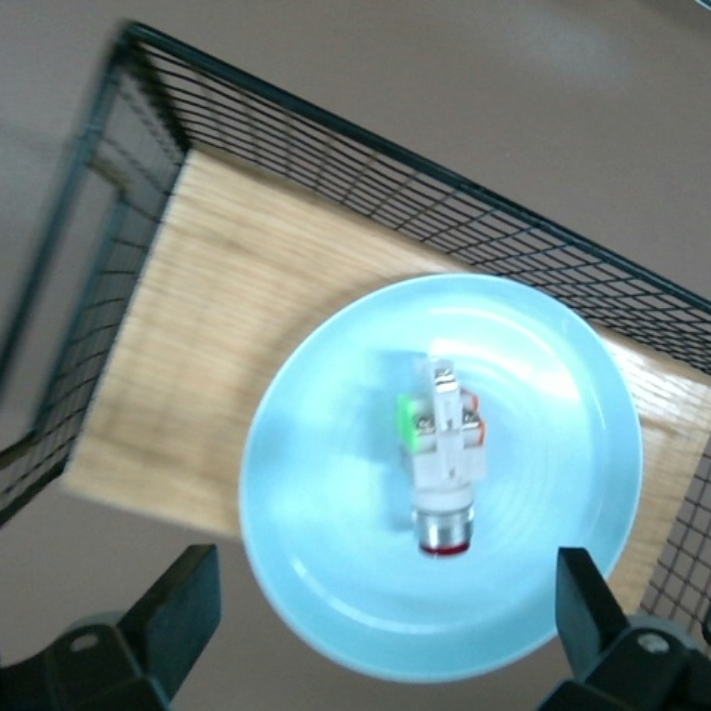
how much distance between gripper fingers and the button
Answer in cm. No need to be exact. Answer: 7 centimeters
If the end effector travels 21 centimeters straight along where it's pointed, does it stop short of the plate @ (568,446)? Yes or no? Answer: No
what sideways move puts the gripper in line with the plate? Answer in cm. No need to be exact. Answer: Right by 8 centimeters
